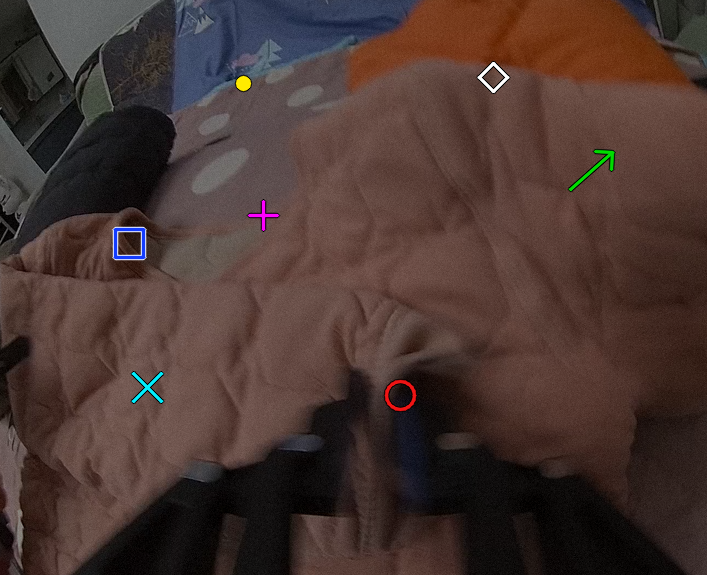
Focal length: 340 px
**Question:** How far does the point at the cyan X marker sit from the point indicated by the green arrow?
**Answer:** around 8.8 inches

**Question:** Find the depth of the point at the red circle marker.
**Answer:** around 4.1 inches

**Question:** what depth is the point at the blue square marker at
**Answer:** around 9.4 inches

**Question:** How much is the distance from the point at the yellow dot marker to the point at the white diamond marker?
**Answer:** around 30.5 inches

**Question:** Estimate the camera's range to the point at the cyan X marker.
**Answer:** around 5.7 inches

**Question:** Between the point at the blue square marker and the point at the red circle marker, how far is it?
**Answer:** around 10.0 inches

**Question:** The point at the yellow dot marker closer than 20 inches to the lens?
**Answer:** no

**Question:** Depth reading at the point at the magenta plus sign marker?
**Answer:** around 10.0 inches

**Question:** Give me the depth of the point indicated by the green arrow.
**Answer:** around 3.1 inches

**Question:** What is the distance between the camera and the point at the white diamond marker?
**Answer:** around 4.5 inches

